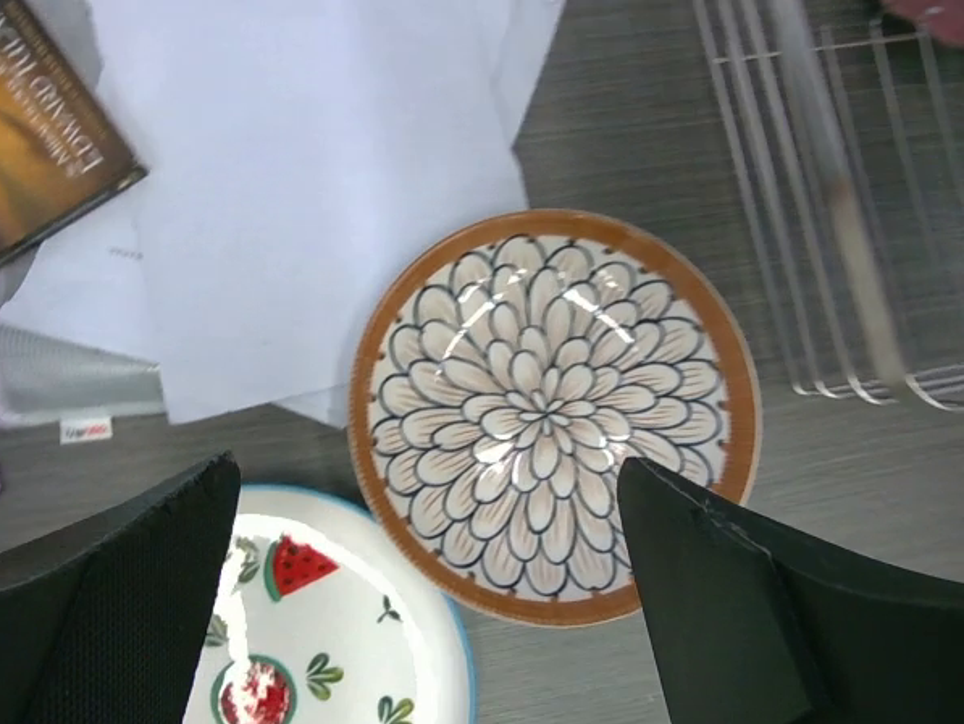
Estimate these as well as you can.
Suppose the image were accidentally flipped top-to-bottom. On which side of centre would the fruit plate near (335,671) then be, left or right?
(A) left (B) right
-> A
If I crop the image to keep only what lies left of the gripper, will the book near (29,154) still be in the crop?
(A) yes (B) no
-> A
